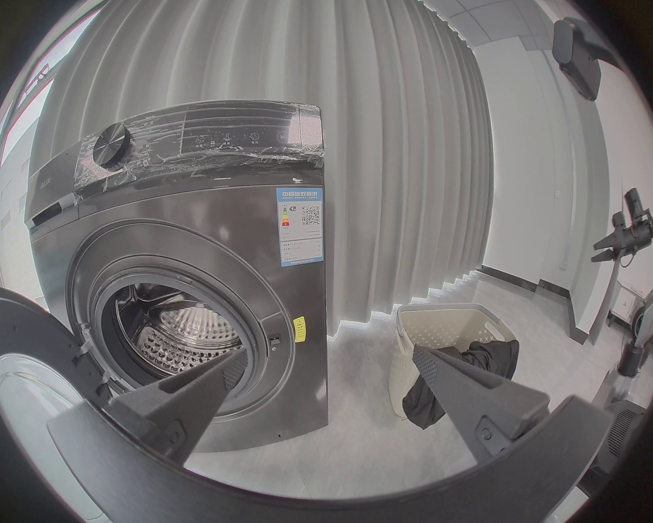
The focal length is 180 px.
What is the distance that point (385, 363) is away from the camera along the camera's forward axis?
0.73 metres

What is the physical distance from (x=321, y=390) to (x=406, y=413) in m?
0.25

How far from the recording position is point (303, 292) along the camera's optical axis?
27.7 cm

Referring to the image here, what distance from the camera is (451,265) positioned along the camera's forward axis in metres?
1.34

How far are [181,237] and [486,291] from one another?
2.03 meters

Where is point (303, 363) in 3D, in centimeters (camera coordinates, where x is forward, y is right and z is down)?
(32.4, -4.5, 20.5)

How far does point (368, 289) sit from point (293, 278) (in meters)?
0.74

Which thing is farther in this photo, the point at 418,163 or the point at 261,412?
the point at 418,163

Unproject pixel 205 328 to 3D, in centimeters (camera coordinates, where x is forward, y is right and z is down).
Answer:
(49.1, -40.0, 22.1)

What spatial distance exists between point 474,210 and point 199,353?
2057mm

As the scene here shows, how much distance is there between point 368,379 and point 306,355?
51.4 cm

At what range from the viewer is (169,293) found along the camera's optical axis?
42.8 cm

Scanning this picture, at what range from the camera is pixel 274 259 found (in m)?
0.24

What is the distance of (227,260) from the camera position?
221 mm

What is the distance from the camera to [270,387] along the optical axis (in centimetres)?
31.5

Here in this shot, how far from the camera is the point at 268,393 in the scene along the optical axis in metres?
0.32

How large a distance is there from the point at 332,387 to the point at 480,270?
2.21 meters

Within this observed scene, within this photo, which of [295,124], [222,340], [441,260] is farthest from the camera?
[441,260]

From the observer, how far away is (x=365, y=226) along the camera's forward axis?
833 mm

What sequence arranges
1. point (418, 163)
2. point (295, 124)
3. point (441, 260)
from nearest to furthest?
point (295, 124)
point (418, 163)
point (441, 260)

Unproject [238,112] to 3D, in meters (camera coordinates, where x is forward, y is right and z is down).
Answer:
(0.168, -0.111, -0.189)

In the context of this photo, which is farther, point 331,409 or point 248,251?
point 331,409

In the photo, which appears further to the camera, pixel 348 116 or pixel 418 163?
pixel 418 163
